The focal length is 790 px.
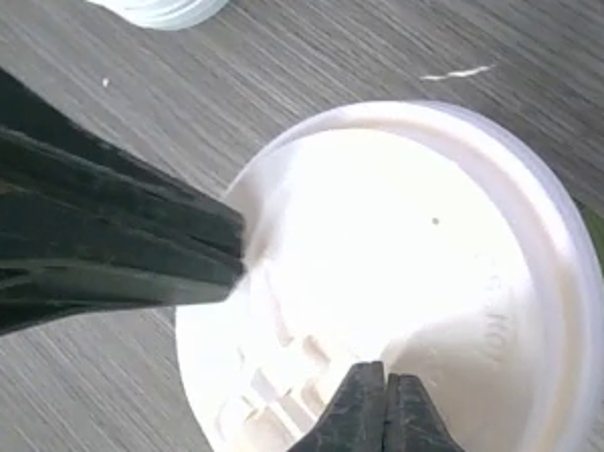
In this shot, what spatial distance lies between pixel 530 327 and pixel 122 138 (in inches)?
9.70

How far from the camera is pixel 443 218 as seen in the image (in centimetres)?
13.9

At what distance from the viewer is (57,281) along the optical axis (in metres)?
0.137

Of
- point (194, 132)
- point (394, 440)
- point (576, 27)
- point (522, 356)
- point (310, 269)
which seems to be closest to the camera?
point (394, 440)

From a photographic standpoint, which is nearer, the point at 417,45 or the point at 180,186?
the point at 180,186

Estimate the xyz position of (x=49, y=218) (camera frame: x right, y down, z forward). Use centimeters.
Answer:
(-3.5, -0.1, 11.8)

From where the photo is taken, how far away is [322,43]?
0.946ft

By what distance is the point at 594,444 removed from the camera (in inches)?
9.17

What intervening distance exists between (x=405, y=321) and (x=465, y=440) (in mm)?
24

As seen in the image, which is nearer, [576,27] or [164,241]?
[164,241]

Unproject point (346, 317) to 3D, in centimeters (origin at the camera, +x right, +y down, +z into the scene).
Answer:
(0.9, 1.8, 15.1)

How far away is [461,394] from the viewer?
0.137 metres

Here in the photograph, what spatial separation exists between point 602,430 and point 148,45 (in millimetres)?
229

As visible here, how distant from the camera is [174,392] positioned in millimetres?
330

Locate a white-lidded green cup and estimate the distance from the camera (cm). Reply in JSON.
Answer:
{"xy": [427, 247], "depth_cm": 14.1}

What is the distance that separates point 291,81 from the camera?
29.6cm

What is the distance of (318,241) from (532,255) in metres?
0.042

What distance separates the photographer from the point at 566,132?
9.40 inches
